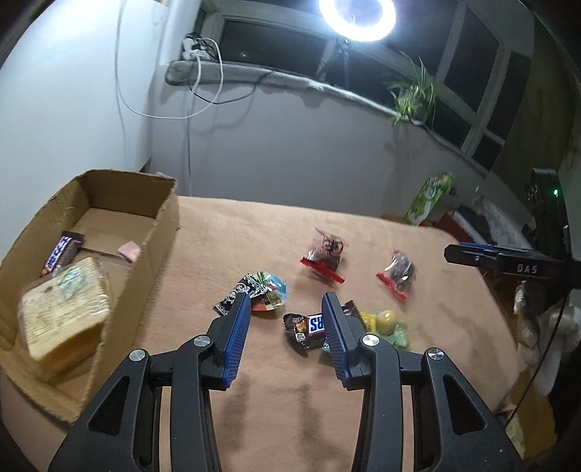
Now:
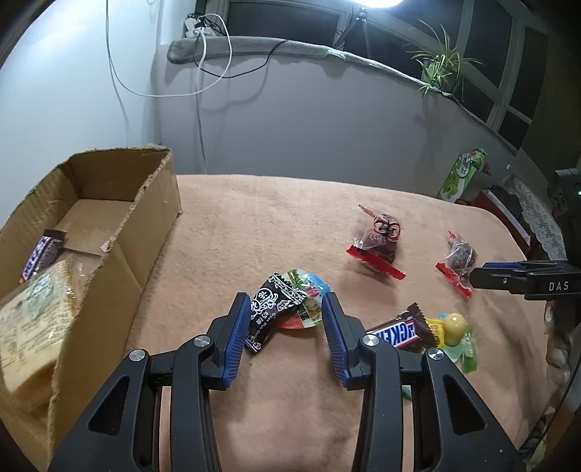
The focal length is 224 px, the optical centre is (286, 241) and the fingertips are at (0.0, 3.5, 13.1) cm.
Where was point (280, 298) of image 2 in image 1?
[251, 290]
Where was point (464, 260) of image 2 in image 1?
[402, 271]
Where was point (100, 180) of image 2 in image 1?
[112, 194]
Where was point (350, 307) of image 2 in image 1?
[300, 301]
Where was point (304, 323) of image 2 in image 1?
[266, 307]
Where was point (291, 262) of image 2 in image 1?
[261, 267]
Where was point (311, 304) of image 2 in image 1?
[272, 295]
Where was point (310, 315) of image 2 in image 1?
[271, 302]
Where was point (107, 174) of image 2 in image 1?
[120, 190]
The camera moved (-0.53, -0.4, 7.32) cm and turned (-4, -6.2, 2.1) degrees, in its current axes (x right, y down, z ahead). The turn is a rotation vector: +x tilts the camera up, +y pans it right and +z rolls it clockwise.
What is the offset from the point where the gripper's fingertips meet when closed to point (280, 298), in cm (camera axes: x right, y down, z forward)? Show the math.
Same point in image 1: (251, 290)
Lens distortion: small
Corrected for the turn = (251, 290) rotated by (4, 6.2, -2.1) degrees = (277, 274)
Disparity in y = 274 - 298 = -24 px
Pixels from centre = 274 - 241 = 33 px
Depth = (focal length × move down - pixels from centre × move ahead) / disparity = (224 × (-0.4) - 33 × 7.32) / (-24) = (-89.6 - 241.56) / (-24) = -331.16 / (-24) = 13.8 cm
Right of the camera = (x - centre x) × depth / focal length = (280 - 286) × 13.8 / 224 = -0.4 cm
Down from the camera = (y - centre y) × depth / focal length = (298 - 241) × 13.8 / 224 = 3.5 cm
Offset = (right, down, depth) - fingertips = (-0.4, 3.5, 13.8) - (0.0, 3.5, 13.1) = (-0.4, 0.0, 0.7) cm
Between the fingers? maybe
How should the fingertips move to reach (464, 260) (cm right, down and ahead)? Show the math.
Same point in image 1: (402, 271)
Lens distortion: too large to triangulate
Estimated depth ≈ 18.7 cm
Right of the camera ≈ 19.5 cm
Down from the camera ≈ 2.1 cm
Offset = (right, down, depth) - fingertips = (19.5, 2.1, 18.7) - (0.0, 3.5, 13.1) = (19.5, -1.4, 5.6) cm
Between the fingers? no
